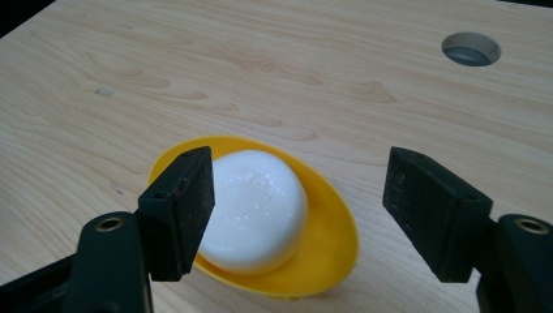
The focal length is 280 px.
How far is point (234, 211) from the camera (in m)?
0.142
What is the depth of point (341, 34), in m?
0.299
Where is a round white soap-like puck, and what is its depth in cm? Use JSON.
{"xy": [252, 235], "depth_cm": 13.5}
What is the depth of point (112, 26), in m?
0.361
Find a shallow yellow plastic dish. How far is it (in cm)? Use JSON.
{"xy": [321, 264], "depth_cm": 14.1}
